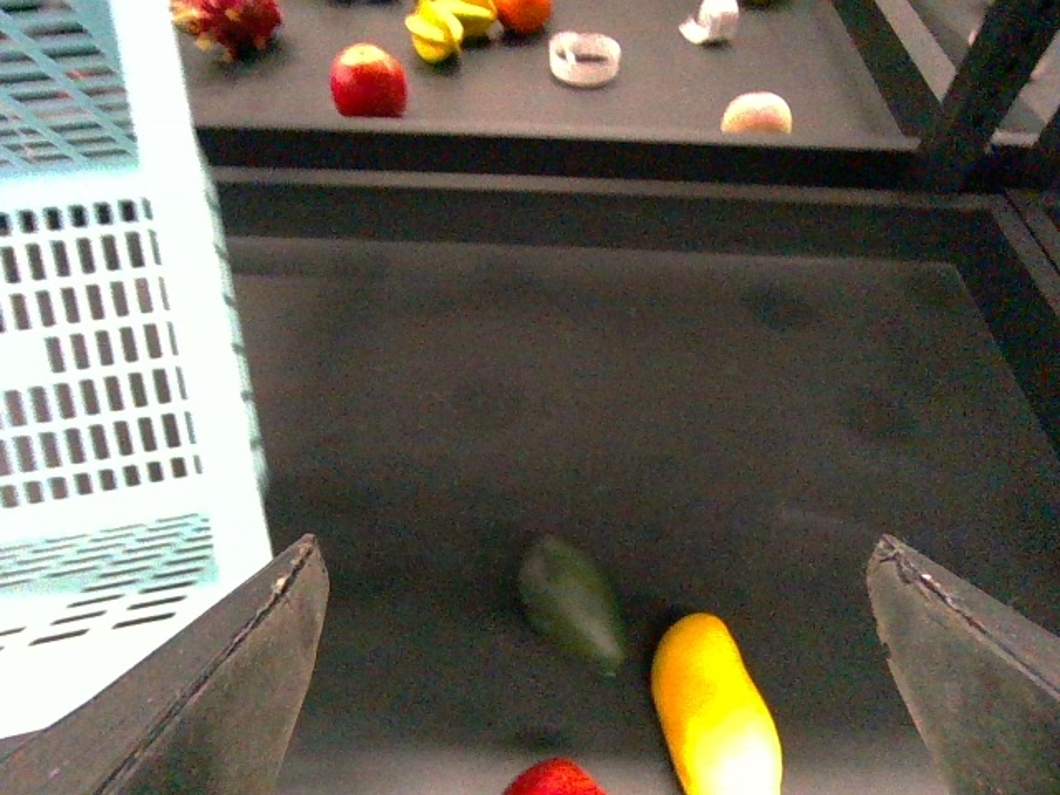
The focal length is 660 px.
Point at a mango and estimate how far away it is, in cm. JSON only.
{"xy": [716, 711], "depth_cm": 37.6}
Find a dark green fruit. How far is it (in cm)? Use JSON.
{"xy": [575, 602], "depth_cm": 42.2}
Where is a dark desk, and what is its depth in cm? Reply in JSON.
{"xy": [663, 381], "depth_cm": 58.0}
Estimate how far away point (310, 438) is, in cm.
54.2
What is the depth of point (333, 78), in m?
0.806
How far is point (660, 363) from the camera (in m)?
0.592
